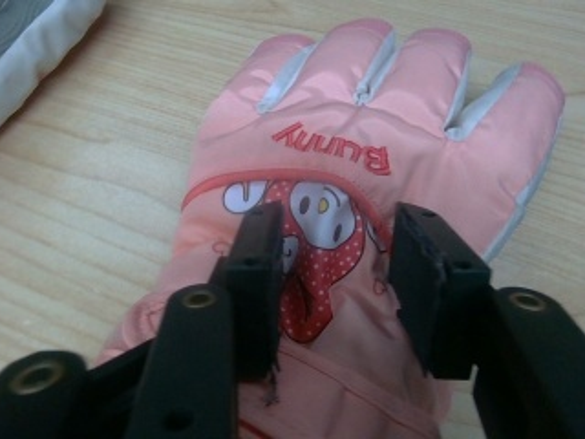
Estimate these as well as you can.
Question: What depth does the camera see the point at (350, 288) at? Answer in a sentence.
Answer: Along the camera's viewing axis, the point at (350, 288) is 9.5 cm out.

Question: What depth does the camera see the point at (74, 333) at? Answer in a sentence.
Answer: Along the camera's viewing axis, the point at (74, 333) is 12.3 cm out.

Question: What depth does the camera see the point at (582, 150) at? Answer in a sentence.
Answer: Along the camera's viewing axis, the point at (582, 150) is 16.2 cm out.

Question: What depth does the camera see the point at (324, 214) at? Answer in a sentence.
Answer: Along the camera's viewing axis, the point at (324, 214) is 10.1 cm out.

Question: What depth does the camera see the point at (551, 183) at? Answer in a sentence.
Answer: Along the camera's viewing axis, the point at (551, 183) is 15.4 cm out.

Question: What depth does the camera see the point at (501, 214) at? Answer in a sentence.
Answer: Along the camera's viewing axis, the point at (501, 214) is 10.6 cm out.

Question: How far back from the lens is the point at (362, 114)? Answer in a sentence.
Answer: From the lens, the point at (362, 114) is about 11.7 cm away.

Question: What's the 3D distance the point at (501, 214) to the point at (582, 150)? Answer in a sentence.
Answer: The segment joining the point at (501, 214) and the point at (582, 150) has a length of 8.9 cm.

